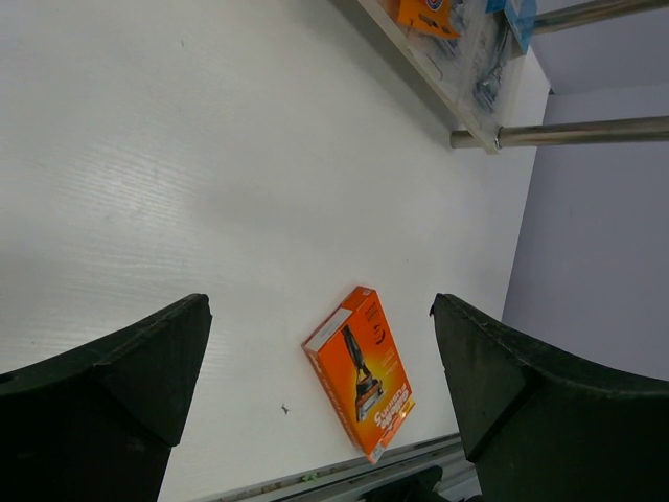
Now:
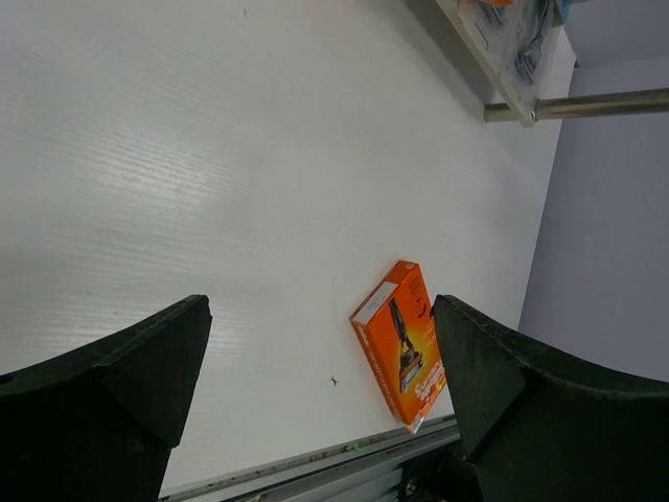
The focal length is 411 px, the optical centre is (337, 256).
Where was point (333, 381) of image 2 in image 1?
[284, 409]
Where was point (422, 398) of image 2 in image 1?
[383, 427]
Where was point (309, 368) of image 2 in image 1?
[257, 397]
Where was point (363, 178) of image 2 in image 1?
[315, 204]
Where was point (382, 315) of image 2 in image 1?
[334, 342]
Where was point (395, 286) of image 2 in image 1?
[350, 312]
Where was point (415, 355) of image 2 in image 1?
[374, 382]
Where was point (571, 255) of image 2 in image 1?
[547, 280]
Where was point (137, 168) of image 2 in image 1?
[61, 197]
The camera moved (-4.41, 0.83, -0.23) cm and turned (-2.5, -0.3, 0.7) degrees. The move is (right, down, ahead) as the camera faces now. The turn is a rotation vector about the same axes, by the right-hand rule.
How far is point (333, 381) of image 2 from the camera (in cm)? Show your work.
Same point in image 1: (284, 409)
Lens distortion: small
Without the rotation = (284, 409) rotated by (2.5, 0.3, -0.7) degrees = (289, 389)
Shift in x = 289 - 333 = -44 px
Pixels from centre = 289 - 337 = -48 px
Depth = (focal length × move right - pixels from centre × move ahead) / shift = (411 × (-4.41) - (-48) × (-0.23)) / (-44) = (-1812.51 - 11.04) / (-44) = -1823.55 / (-44) = 41.4 cm
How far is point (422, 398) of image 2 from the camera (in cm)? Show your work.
Same point in image 1: (383, 427)
Lens distortion: small
Without the rotation = (383, 427) rotated by (2.5, 0.3, -0.7) degrees = (386, 406)
Shift in x = 386 - 422 = -36 px
Pixels from centre = 386 - 337 = 49 px
Depth = (focal length × move right - pixels from centre × move ahead) / shift = (411 × (-4.41) - 49 × (-0.23)) / (-36) = (-1812.51 - (-11.27)) / (-36) = -1801.24 / (-36) = 50.0 cm
